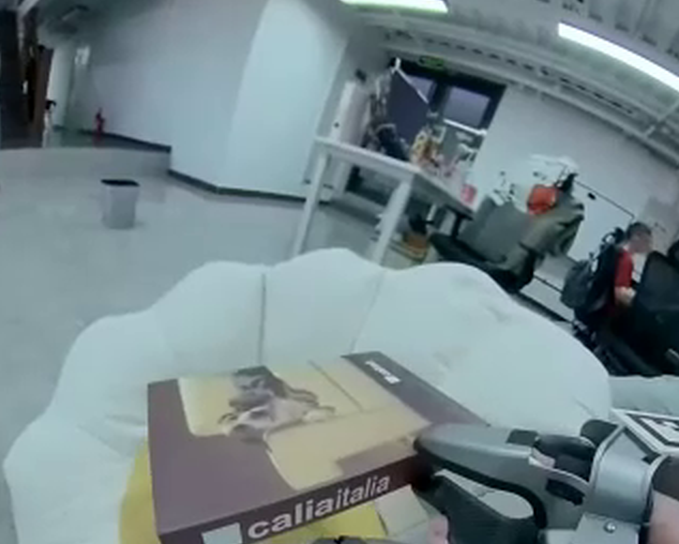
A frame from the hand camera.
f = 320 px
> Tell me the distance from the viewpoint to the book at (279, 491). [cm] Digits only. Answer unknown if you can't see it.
14
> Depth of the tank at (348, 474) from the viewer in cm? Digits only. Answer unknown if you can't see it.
unknown
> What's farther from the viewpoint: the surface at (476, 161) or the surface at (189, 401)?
surface at (476, 161)
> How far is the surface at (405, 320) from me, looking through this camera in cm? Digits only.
51
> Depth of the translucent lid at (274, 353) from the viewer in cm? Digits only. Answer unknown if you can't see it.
unknown
